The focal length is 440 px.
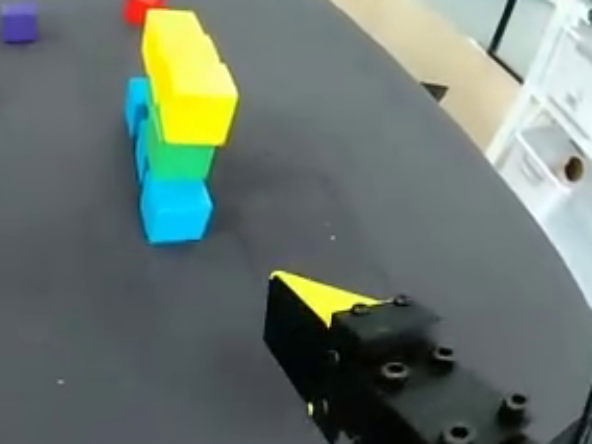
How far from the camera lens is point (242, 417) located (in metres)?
0.19

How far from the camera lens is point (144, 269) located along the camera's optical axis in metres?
0.22

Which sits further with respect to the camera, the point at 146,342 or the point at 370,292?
the point at 370,292

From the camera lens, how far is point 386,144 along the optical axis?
377 mm

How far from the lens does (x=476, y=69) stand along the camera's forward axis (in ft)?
9.84

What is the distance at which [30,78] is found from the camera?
0.28 meters

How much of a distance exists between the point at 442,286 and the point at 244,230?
0.14 meters

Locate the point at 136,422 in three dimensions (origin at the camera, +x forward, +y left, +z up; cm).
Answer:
(17.0, 5.9, -9.0)

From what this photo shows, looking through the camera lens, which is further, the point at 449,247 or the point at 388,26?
the point at 388,26

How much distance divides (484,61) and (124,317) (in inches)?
143.23

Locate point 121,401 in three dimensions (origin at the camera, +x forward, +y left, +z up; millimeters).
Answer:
(173, 68, -82)

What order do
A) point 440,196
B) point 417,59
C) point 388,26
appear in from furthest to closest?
point 388,26 > point 417,59 > point 440,196

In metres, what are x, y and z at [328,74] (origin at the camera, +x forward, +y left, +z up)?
(0.430, -0.038, 0.144)

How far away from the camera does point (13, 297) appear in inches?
7.06

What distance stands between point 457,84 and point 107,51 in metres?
2.72

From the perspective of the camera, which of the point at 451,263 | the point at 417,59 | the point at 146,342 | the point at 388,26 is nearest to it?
the point at 146,342

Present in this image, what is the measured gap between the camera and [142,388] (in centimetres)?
18.1

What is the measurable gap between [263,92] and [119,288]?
226 millimetres

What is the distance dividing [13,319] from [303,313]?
5.97 inches

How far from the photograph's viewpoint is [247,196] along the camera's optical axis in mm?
281

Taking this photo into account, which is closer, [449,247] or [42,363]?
[42,363]

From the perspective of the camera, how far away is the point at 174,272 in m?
0.23

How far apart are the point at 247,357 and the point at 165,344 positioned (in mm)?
40
